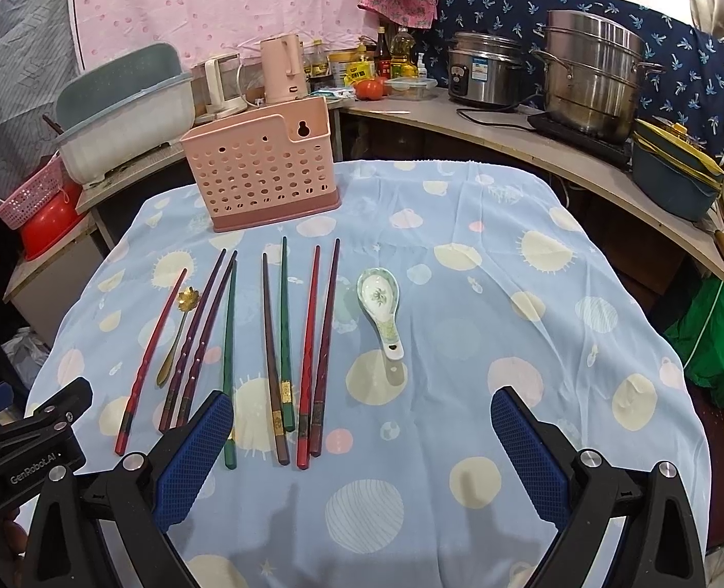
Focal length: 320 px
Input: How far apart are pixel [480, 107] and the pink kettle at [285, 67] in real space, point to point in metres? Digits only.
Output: 0.64
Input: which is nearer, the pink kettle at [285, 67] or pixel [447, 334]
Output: pixel [447, 334]
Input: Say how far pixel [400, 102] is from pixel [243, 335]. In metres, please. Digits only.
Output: 0.92
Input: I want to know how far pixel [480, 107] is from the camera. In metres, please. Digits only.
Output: 0.84
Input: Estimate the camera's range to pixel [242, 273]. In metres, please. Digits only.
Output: 0.34
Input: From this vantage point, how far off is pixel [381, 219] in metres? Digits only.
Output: 0.39
